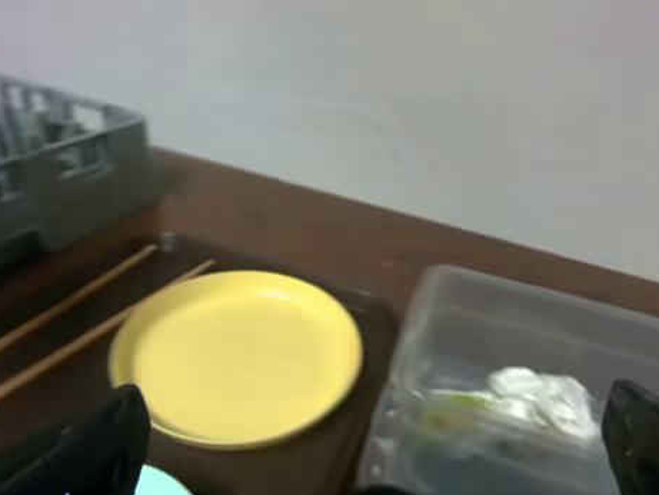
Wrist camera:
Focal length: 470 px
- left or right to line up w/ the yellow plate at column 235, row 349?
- Left
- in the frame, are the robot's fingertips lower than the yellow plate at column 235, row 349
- Yes
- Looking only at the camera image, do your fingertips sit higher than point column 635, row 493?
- Yes
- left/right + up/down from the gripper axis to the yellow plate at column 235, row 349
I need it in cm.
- Left by 10.9 cm / down by 15.7 cm
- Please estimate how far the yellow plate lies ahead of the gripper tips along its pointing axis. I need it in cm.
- 24.1 cm
